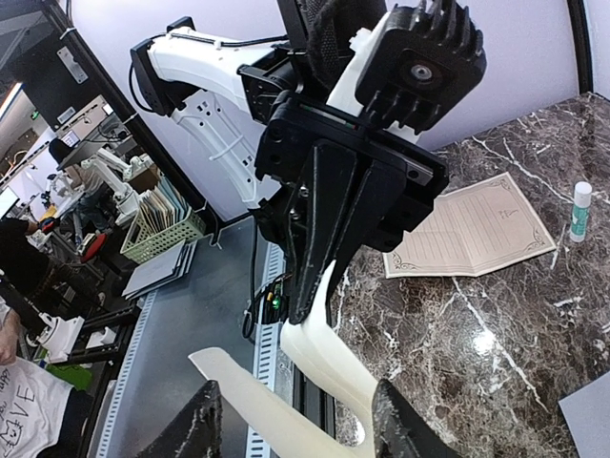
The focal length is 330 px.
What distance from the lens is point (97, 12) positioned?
1.582ft

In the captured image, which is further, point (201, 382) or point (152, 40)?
point (201, 382)

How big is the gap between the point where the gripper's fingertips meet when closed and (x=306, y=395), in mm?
344

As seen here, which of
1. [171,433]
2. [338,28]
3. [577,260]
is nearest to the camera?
[171,433]

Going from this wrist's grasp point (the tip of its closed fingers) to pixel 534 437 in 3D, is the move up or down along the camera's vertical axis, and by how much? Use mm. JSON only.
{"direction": "down", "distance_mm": 157}

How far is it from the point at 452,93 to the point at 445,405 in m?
0.33

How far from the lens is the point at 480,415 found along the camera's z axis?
0.888 feet

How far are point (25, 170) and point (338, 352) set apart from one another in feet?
13.25

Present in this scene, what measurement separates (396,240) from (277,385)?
0.33 m

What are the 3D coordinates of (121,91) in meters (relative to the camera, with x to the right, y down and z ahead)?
(-0.379, -0.301, 0.597)

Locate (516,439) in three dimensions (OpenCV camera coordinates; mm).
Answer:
(223, 212, 231)

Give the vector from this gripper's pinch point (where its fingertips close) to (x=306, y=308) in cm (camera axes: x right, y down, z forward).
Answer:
(0.4, -2.0, 3.6)

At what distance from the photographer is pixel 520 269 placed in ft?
1.19

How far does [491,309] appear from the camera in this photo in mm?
350

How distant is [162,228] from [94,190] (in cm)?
279.4

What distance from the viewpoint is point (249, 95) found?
27.7 cm

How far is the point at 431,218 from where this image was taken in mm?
494

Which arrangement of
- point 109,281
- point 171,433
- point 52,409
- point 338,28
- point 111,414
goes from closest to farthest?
point 171,433
point 338,28
point 111,414
point 52,409
point 109,281

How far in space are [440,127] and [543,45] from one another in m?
0.33

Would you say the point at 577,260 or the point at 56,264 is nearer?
the point at 577,260

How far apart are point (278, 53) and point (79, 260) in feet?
9.99

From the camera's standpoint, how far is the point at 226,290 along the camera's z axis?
63.8 cm

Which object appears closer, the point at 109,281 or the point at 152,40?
the point at 152,40

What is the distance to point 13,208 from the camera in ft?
7.80

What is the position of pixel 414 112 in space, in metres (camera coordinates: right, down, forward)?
(0.046, -0.046, 0.116)

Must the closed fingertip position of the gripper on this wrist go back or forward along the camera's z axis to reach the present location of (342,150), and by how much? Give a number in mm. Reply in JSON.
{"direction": "forward", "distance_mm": 52}

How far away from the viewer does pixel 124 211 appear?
3.970ft
